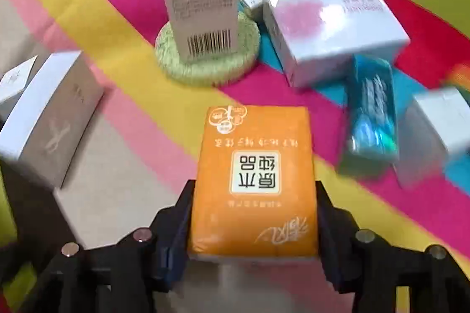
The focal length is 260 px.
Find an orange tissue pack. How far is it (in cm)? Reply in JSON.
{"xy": [254, 198], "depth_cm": 9.7}
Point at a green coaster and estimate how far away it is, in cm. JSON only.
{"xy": [222, 69], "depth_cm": 16.5}
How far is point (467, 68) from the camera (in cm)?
14.0
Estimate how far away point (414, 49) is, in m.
0.179
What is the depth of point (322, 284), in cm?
10.0
